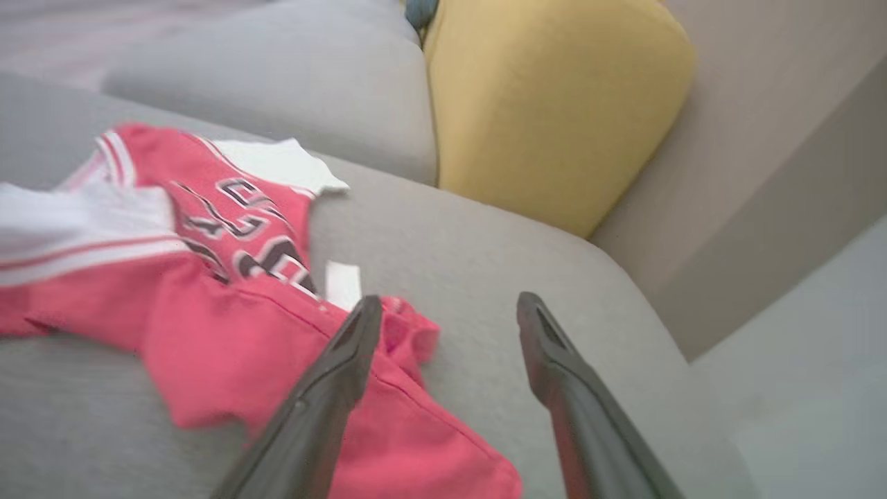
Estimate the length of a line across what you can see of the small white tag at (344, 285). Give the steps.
True span ≈ 2.6 cm
Endpoints: (326, 285), (360, 285)
Span in the image = 360 − 326 = 34 px
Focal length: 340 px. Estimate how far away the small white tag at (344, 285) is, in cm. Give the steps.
Depth = focal length × true span / span in the image = 340 × 2.6 / 34 = 26.0 cm
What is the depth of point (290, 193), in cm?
29.3
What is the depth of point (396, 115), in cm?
69.0
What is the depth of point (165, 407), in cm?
17.5
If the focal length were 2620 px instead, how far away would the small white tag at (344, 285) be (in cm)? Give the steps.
Depth = focal length × true span / span in the image = 2620 × 2.6 / 34 = 200.4 cm
